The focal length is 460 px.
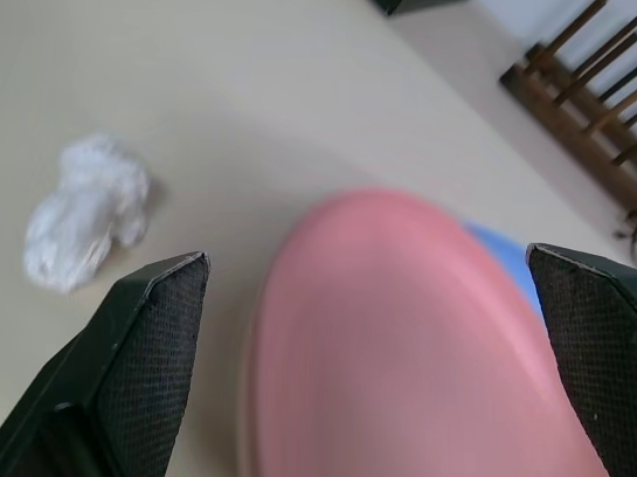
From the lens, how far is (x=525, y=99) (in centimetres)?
44.0

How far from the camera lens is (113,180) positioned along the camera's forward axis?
161 mm

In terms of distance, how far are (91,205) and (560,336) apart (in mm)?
145

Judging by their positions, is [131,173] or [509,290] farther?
[509,290]

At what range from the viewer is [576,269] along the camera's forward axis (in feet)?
0.267

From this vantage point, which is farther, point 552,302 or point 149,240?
point 149,240

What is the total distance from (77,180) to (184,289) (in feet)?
0.325

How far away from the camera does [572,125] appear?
437mm

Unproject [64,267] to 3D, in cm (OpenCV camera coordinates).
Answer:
(-8.5, 1.0, 15.4)

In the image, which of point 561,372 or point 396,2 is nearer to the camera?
point 561,372

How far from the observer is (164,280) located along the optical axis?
0.077 meters

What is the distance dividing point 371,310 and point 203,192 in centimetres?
8.9

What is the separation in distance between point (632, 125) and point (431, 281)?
411 millimetres

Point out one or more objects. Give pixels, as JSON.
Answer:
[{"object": "pink plate", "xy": [420, 371]}]

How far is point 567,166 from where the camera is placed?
0.429 meters

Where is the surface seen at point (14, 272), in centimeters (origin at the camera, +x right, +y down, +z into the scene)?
(-10.0, 1.1, 15.2)

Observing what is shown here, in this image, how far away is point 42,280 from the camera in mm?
153

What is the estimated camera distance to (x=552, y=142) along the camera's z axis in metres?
0.442
